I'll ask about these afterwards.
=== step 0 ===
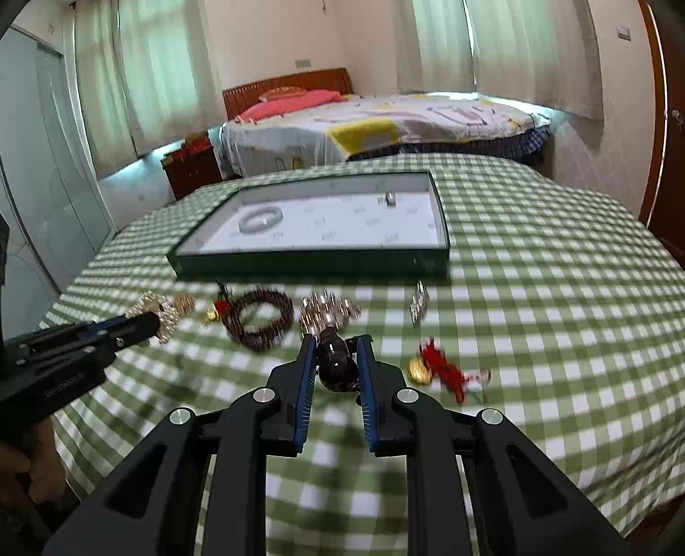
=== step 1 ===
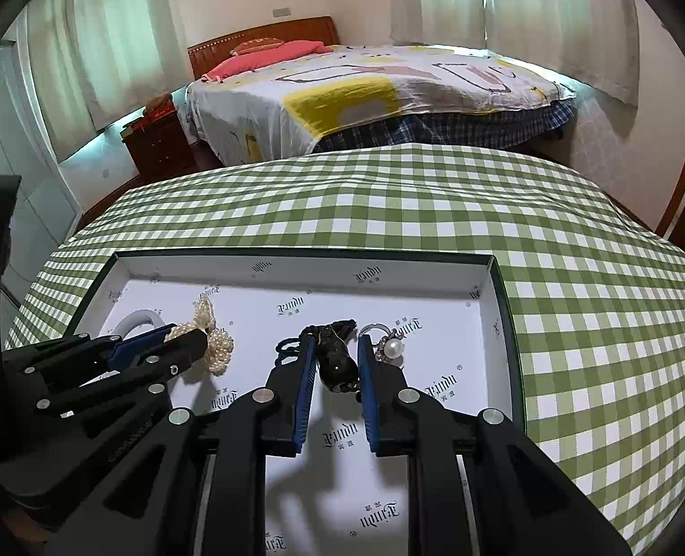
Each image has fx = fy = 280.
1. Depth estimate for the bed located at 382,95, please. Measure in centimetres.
About 41.5 centimetres
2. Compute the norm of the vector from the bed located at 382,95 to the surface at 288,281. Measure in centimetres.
About 41.7 centimetres
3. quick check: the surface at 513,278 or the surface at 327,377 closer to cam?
The surface at 327,377
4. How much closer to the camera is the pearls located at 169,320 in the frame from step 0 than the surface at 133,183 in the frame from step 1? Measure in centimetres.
157.6 centimetres
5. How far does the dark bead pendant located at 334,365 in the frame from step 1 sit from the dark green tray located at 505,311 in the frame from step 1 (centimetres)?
About 8.9 centimetres
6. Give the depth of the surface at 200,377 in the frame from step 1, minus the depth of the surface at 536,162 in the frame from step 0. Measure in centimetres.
-111.7 centimetres
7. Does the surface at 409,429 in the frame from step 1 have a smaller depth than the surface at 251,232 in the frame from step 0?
Yep
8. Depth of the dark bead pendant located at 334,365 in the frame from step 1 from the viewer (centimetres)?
About 11.4 centimetres
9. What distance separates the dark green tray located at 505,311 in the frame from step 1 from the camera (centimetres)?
About 12.2 centimetres
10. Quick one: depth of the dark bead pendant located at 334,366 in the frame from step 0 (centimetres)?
About 11.1 centimetres
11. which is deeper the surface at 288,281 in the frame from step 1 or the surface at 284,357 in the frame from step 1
The surface at 288,281 in the frame from step 1
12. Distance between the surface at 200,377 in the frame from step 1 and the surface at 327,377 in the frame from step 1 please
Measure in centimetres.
About 9.5 centimetres
